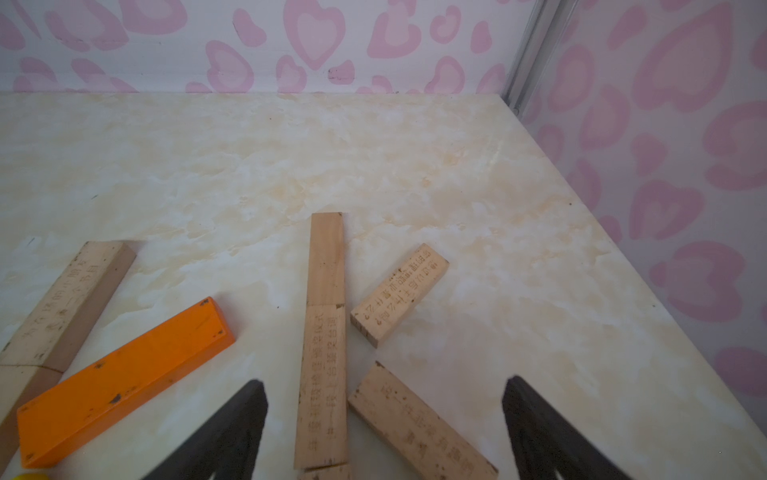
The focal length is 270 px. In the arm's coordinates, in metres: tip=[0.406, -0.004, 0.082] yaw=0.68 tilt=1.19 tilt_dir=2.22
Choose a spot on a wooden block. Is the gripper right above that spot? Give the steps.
Wooden block: pixel (438, 452)
Going straight down, the gripper lands at: (374, 424)
Gap right in the picture ≈ 0.030 m
Gap up in the picture ≈ -0.010 m
Picture right, in the arm's axes = (cos(yaw), sin(yaw)) = (cos(0.68), sin(0.68)) = (0.778, 0.629)
Picture up, in the arm's axes = (-sin(yaw), cos(yaw)) = (-0.629, 0.778)
Move = gap right × picture right + gap up × picture up = 0.030 × (0.778, 0.629) + (-0.010) × (-0.629, 0.778) = (0.030, 0.011) m
Goal = tip + move = (0.406, -0.004) + (0.030, 0.011) = (0.436, 0.007) m
Distance to move = √(0.030² + 0.011²) = 0.032 m
Lined up (within 0.02 m)? 0.032 ≥ 0.02, so no
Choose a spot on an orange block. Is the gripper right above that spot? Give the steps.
Orange block: pixel (92, 401)
Going straight down, the gripper lands at: (374, 424)
Gap right in the picture ≈ -0.140 m
Gap up in the picture ≈ 0.007 m
Picture right, in the arm's axes = (cos(yaw), sin(yaw)) = (cos(0.68), sin(0.68)) = (0.778, 0.629)
Picture up, in the arm's axes = (-sin(yaw), cos(yaw)) = (-0.629, 0.778)
Move = gap right × picture right + gap up × picture up = -0.140 × (0.778, 0.629) + 0.007 × (-0.629, 0.778) = (-0.113, -0.083) m
Goal = tip + move = (0.406, -0.004) + (-0.113, -0.083) = (0.293, -0.087) m
Distance to move = √((-0.113)² + (-0.083)²) = 0.140 m
Lined up (within 0.02 m)? 0.140 ≥ 0.02, so no
